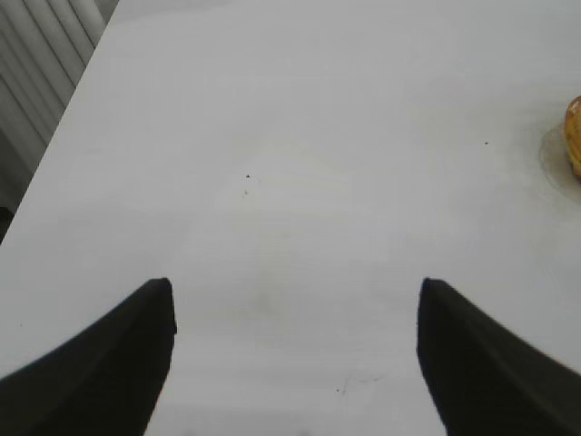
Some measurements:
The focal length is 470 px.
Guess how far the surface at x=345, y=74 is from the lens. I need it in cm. Roughly 53.8 cm from the viewpoint.
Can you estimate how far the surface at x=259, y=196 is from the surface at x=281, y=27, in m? About 0.263 m, straight-line.
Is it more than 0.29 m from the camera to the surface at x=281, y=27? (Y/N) Y.
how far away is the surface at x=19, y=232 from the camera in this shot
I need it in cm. About 42.7 cm from the camera.
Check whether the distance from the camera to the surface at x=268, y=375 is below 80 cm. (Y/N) Y.
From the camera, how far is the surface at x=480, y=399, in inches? Maybe 3.5 in.
